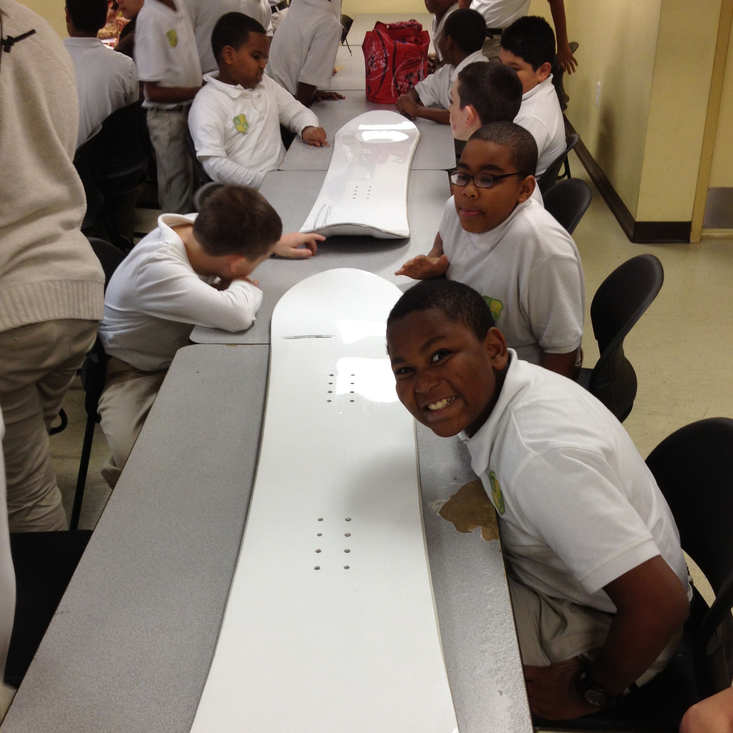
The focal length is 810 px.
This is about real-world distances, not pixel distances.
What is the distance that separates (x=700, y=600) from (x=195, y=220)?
4.47 ft

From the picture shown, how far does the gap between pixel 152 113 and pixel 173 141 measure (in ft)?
0.47

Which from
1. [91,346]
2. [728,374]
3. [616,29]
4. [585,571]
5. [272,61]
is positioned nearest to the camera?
[585,571]

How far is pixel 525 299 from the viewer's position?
1747mm

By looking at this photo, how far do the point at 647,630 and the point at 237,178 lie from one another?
227 centimetres

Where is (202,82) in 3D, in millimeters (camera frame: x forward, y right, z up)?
(3526, -719, 1244)

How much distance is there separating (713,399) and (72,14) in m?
2.82

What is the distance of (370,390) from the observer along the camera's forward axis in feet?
4.83

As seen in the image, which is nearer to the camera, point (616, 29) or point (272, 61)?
point (272, 61)

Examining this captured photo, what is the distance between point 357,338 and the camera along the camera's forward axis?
1.65 m

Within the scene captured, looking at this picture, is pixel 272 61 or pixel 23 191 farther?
pixel 272 61

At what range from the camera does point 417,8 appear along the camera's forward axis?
666cm

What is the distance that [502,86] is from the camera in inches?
91.2

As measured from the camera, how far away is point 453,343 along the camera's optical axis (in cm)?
117

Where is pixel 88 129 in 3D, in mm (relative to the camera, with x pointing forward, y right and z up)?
(3139, -1090, 929)

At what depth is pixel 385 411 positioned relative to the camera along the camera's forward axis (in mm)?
1406

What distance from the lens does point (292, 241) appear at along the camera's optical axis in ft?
6.96

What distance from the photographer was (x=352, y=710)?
0.89 metres

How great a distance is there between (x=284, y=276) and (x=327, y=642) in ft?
3.96

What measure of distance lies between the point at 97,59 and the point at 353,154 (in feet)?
4.09

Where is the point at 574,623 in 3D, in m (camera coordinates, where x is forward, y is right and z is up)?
(1.18, 0.30, -0.38)

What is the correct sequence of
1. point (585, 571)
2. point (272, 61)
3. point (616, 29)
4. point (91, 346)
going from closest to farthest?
point (585, 571) → point (91, 346) → point (272, 61) → point (616, 29)

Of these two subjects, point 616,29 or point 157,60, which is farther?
point 616,29
